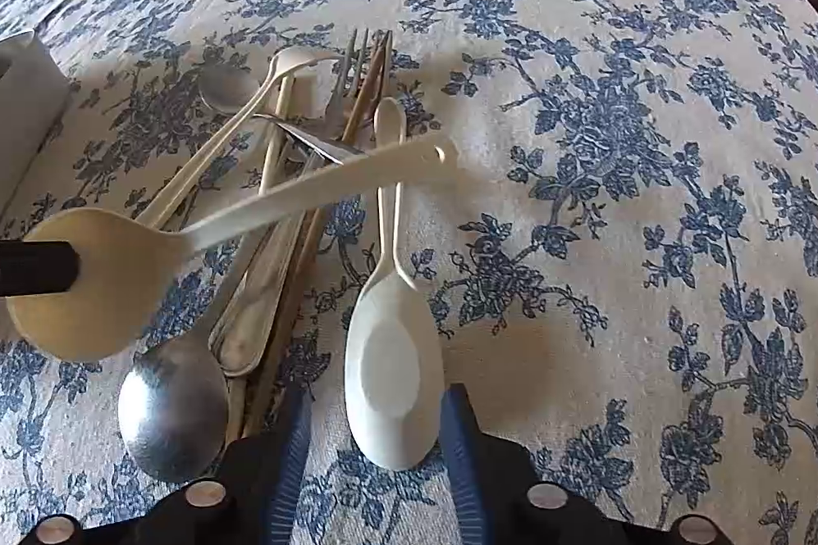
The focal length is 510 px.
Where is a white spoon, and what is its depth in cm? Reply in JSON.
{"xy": [394, 349], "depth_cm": 15.0}
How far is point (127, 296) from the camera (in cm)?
16.2
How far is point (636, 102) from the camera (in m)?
0.21
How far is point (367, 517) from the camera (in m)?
0.14
